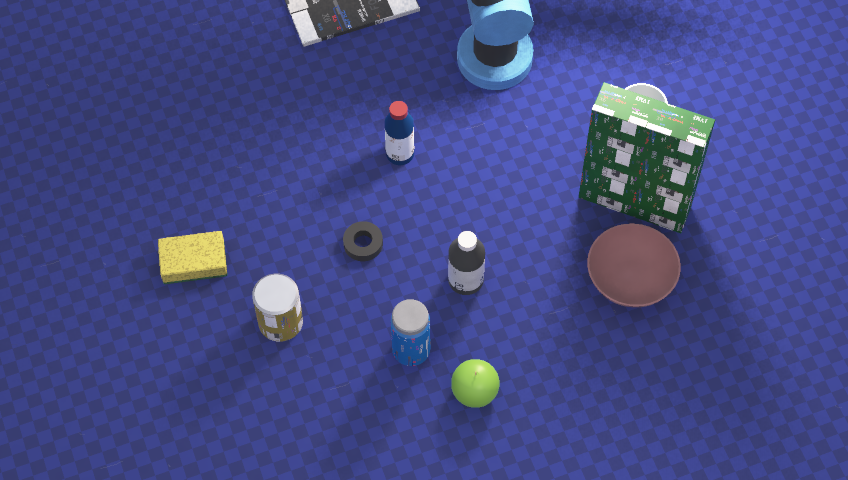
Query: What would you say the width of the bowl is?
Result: 0.15m
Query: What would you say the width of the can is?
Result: 0.07m
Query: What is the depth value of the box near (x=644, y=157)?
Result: 2.67m
